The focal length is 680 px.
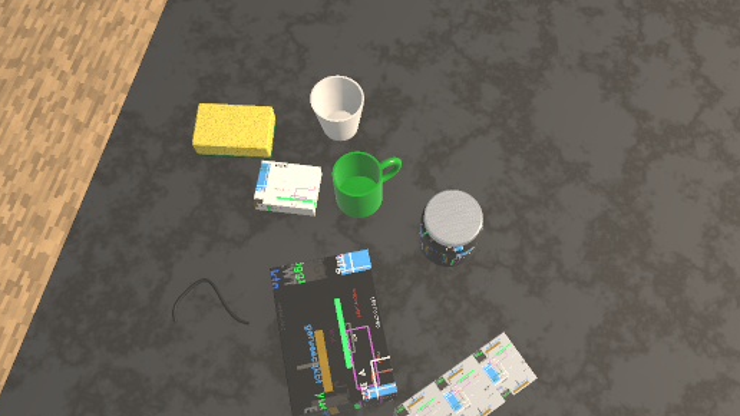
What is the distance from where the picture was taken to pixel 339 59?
1118 mm

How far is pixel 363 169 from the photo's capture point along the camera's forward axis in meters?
1.01

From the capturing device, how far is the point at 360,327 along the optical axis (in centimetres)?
87.1

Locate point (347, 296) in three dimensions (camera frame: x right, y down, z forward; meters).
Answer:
(-0.028, 0.114, 0.887)

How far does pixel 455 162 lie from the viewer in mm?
1045

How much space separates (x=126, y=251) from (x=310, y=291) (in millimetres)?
288

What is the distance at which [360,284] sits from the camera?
0.89m

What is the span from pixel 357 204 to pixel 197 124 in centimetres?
27.1

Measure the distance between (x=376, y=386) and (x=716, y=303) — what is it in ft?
1.70

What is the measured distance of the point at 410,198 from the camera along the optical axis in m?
1.02

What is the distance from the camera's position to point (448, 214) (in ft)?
2.98

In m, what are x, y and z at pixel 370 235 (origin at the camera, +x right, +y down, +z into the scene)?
(0.002, 0.041, 1.001)

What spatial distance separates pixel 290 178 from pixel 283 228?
74 millimetres

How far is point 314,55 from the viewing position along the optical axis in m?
1.12
